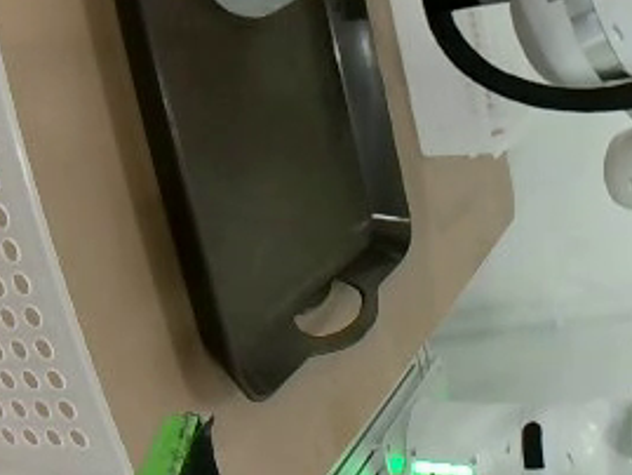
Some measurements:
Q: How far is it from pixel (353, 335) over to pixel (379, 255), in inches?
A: 5 in
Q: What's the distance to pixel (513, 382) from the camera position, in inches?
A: 79 in
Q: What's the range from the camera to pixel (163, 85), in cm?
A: 42 cm
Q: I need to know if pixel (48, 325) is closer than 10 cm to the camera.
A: Nope
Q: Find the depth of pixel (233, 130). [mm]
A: 510 mm
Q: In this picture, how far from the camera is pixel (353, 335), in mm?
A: 559 mm
